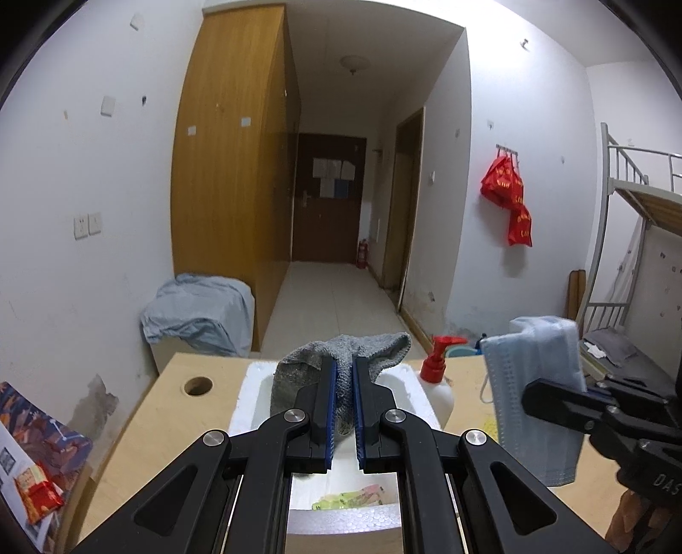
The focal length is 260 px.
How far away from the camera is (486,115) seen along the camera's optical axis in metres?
1.21

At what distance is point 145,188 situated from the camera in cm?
102.8

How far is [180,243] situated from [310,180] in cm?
273.3

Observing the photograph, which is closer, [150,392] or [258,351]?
[150,392]

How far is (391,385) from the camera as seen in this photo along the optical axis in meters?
0.26

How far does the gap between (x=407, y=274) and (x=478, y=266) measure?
0.89 m

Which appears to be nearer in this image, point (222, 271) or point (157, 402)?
point (157, 402)

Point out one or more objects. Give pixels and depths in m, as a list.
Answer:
- wooden counter (170, 391): 0.392 m
- open white foam box (260, 383): 0.235 m
- wooden wardrobe (230, 170): 1.323 m
- white pump bottle (436, 383): 0.272 m
- dark door (328, 196): 3.829 m
- grey knitted sock (345, 353): 0.127 m

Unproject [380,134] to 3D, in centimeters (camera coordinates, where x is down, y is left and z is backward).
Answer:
(-242.2, -56.0, -335.3)

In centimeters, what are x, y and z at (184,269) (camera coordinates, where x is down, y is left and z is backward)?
(-17.9, 105.1, -152.0)

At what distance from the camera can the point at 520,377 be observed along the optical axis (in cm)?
10.0

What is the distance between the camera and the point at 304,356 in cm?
12.8

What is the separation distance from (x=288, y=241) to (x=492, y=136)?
288.0 centimetres

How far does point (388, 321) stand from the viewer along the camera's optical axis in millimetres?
2441

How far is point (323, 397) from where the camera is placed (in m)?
0.09

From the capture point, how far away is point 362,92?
265.6cm

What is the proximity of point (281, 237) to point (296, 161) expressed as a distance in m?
1.61

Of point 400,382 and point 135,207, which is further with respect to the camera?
point 135,207
